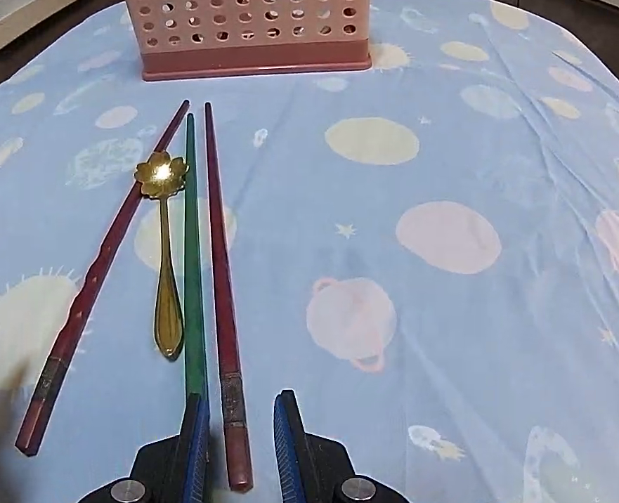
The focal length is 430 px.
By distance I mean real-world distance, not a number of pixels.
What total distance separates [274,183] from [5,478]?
0.591 feet

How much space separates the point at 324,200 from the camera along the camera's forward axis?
8.21 inches

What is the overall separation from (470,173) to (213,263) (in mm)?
144

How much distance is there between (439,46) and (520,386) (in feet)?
1.060

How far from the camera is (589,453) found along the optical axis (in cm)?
12.2

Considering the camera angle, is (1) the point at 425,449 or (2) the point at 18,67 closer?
(1) the point at 425,449

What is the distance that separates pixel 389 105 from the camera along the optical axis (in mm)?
275

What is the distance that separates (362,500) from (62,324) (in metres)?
0.145

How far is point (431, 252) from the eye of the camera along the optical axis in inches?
7.30

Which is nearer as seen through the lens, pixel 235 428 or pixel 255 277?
pixel 235 428

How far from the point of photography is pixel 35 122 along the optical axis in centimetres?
28.7

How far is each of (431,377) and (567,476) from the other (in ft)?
0.212

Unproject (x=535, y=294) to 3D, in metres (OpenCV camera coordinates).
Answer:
(0.098, 0.016, 0.170)

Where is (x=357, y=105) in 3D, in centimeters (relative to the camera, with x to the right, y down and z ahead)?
(3.4, -9.6, 27.5)

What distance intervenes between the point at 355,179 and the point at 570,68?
12.80 inches

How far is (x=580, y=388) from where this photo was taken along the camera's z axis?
5.51 inches

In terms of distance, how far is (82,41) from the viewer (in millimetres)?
430

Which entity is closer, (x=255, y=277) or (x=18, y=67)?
(x=255, y=277)

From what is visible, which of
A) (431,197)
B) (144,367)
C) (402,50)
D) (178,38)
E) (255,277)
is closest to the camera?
(144,367)

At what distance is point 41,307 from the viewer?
0.547 ft

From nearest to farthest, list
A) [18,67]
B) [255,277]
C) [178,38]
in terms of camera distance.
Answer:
[255,277], [178,38], [18,67]

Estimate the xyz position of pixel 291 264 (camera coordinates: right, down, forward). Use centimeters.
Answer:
(-0.8, 0.5, 18.1)

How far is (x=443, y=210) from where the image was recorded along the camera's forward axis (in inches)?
8.03
